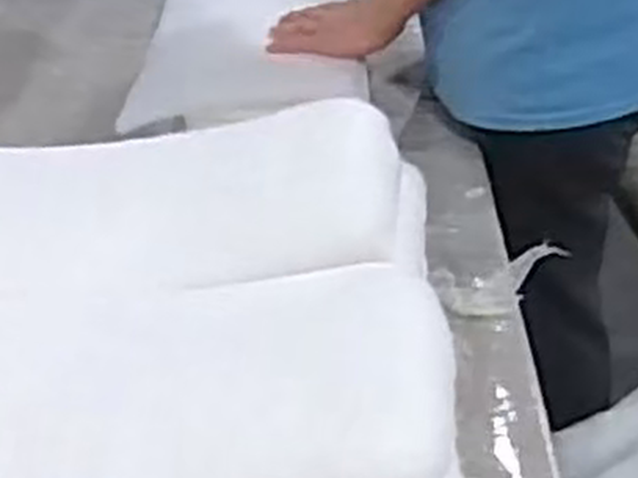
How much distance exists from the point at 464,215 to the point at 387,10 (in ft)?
0.769

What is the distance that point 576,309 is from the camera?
135.2cm

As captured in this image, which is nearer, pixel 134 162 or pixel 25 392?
pixel 25 392

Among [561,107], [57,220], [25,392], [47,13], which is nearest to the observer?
[25,392]

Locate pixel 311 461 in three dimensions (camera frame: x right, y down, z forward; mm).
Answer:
(-5, 125, 621)

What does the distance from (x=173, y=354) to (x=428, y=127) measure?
616mm

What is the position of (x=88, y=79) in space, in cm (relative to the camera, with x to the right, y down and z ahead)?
(-29.9, -20.7, 142.3)

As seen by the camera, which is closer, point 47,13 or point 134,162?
point 134,162

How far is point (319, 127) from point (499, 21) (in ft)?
1.074

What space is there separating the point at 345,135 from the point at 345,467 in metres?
0.327

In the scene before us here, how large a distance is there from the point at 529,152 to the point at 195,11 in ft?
1.530

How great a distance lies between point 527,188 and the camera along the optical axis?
4.061 feet

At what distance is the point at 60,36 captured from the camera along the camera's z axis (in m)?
1.519

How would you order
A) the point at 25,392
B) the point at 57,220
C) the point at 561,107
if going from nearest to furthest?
1. the point at 25,392
2. the point at 57,220
3. the point at 561,107

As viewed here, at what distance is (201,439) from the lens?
63.3 centimetres

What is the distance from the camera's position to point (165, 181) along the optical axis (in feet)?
2.776

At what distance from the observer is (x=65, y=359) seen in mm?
688

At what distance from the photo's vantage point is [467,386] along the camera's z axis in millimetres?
936

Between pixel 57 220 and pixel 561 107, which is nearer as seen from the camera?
pixel 57 220

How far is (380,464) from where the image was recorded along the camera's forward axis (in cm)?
62.3

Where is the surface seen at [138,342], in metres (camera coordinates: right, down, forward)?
(-0.116, 0.066, 0.705)

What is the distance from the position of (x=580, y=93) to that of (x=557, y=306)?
0.946 feet

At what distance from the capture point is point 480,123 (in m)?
1.191
